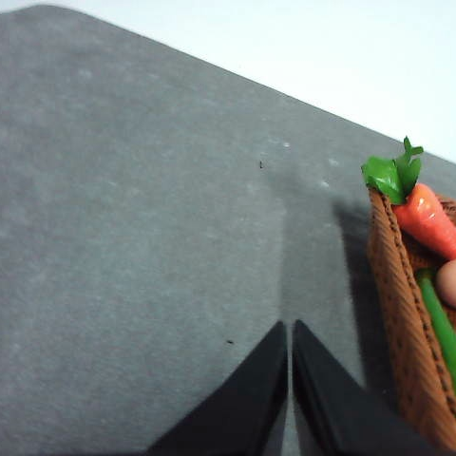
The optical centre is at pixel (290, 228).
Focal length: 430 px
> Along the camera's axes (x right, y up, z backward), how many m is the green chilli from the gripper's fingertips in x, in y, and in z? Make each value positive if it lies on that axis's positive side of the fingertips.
(0.106, -0.048, -0.160)
